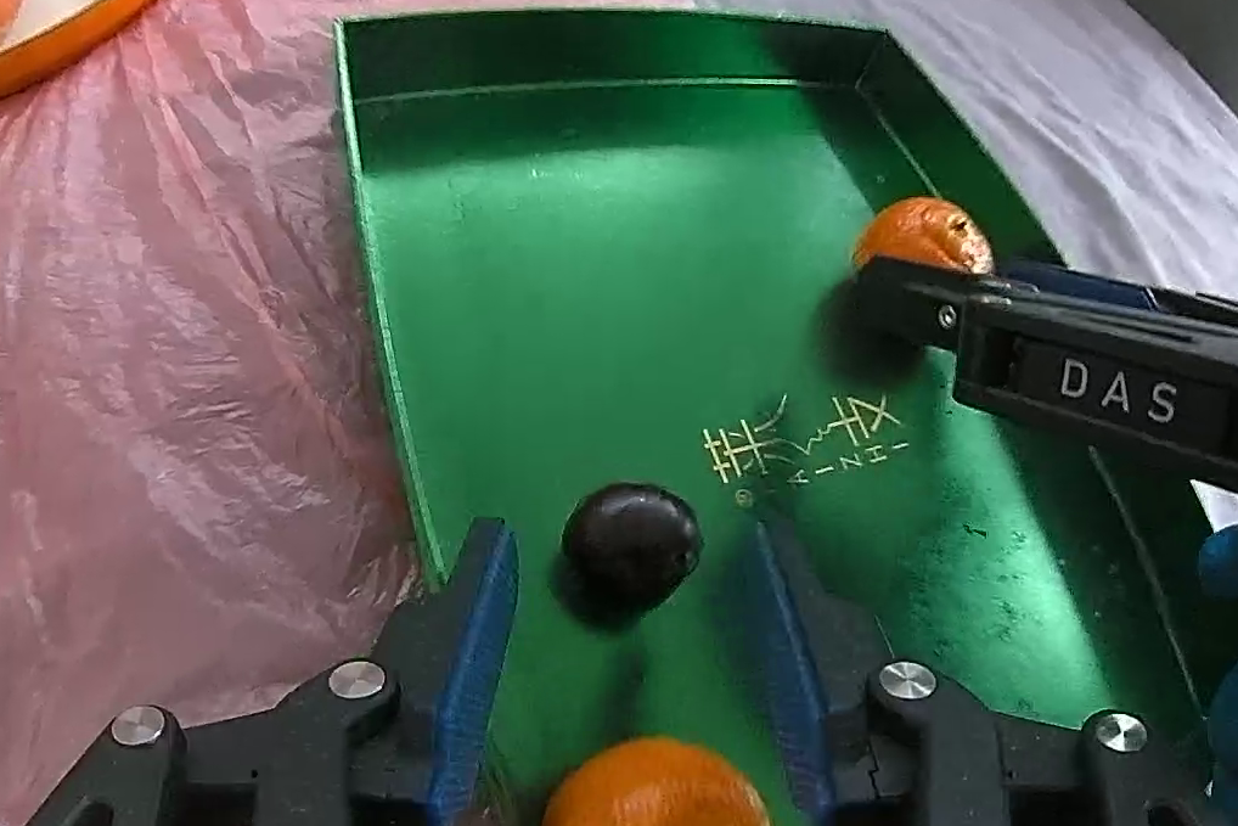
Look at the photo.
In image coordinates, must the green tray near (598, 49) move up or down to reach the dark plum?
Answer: Down
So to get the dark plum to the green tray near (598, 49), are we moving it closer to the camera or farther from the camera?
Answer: Farther
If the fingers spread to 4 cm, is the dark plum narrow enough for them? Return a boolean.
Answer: True
